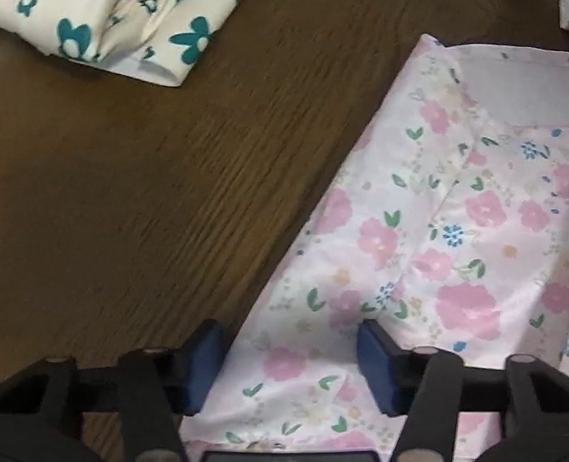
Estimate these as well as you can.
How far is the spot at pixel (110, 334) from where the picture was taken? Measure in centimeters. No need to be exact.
18 centimeters.
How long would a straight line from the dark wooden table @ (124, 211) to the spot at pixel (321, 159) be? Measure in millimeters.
92 millimeters.
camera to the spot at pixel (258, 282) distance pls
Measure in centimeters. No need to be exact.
18 centimeters.
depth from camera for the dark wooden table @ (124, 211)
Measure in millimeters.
194 millimeters.
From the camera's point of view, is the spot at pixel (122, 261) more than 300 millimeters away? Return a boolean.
False
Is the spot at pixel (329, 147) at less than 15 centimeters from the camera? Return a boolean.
False
